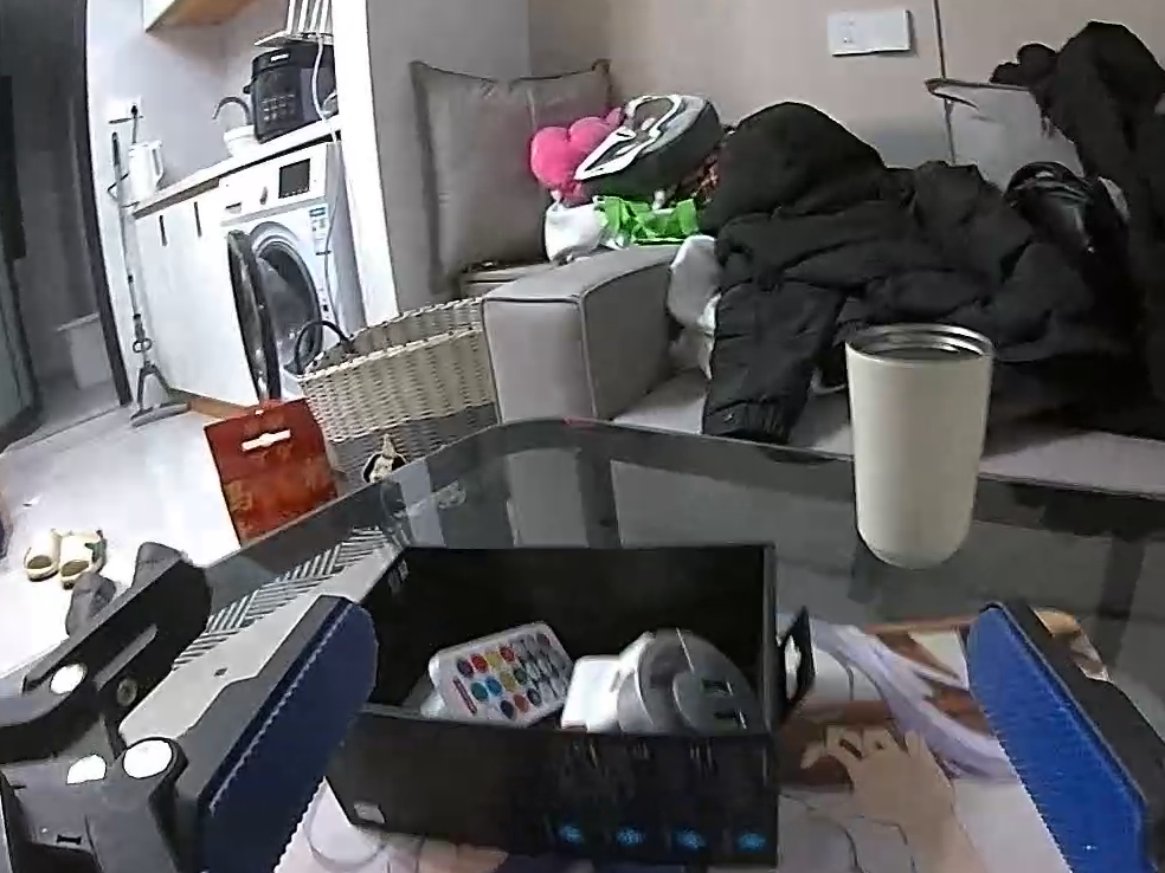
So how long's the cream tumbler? 14.6 cm
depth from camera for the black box 21.3 cm
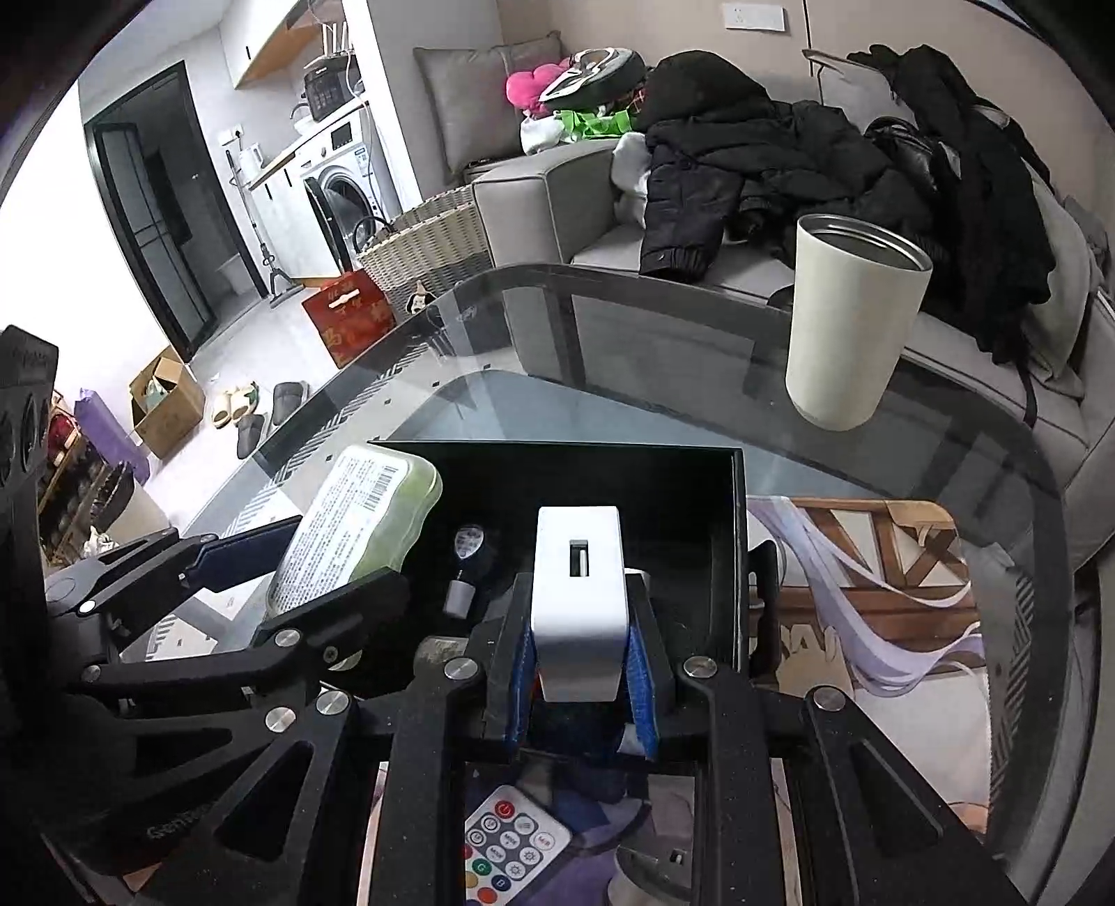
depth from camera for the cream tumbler 16.1 cm
